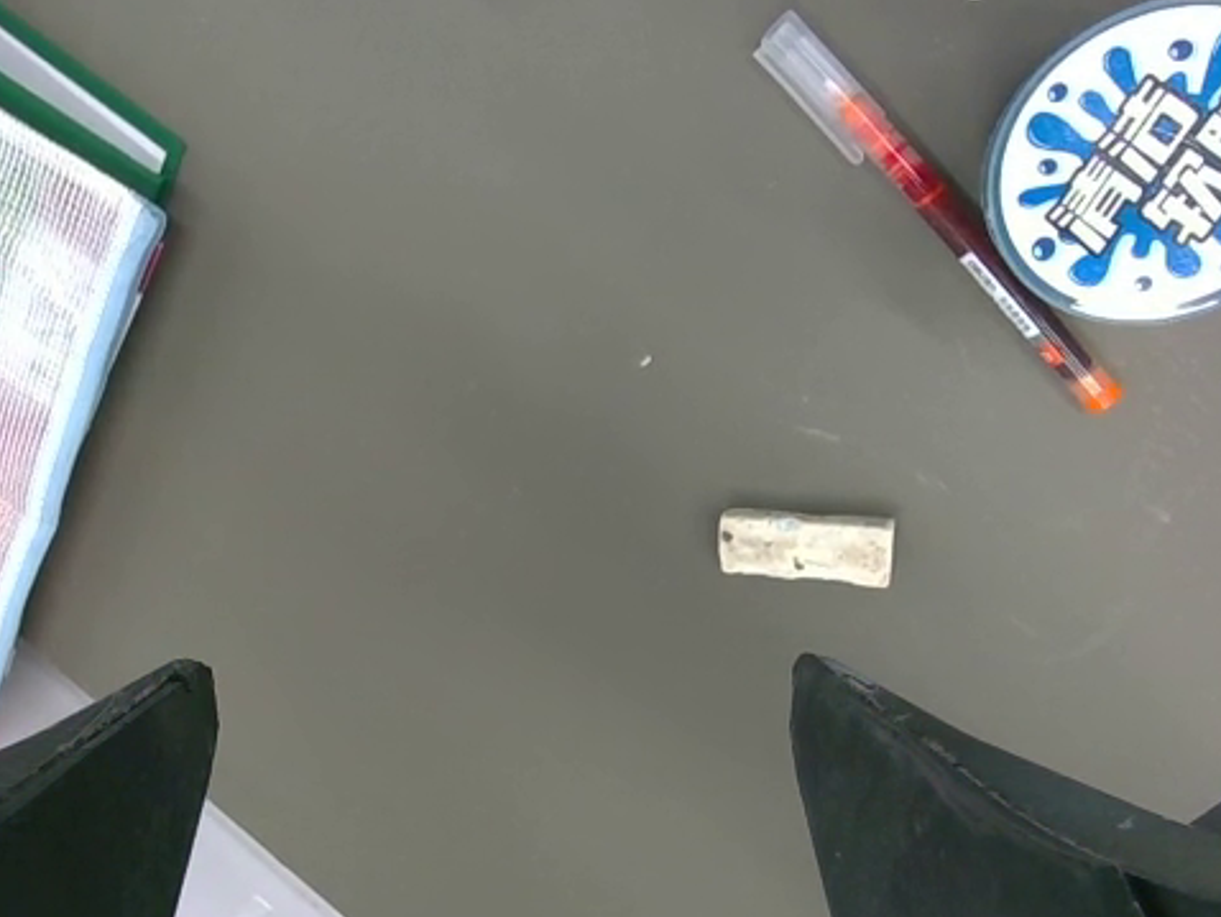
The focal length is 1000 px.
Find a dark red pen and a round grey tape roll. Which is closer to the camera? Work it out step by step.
Dark red pen: at (936, 192), depth ≈ 27.6 cm
Round grey tape roll: at (1160, 157), depth ≈ 20.2 cm
Depths: 20.2 < 27.6
Closer: round grey tape roll
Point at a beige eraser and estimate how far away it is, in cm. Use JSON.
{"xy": [811, 550], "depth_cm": 32.0}
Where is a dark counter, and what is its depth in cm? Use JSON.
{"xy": [425, 325], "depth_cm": 36.2}
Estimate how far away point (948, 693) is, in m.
0.329
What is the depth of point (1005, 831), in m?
0.084
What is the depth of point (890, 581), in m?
0.324
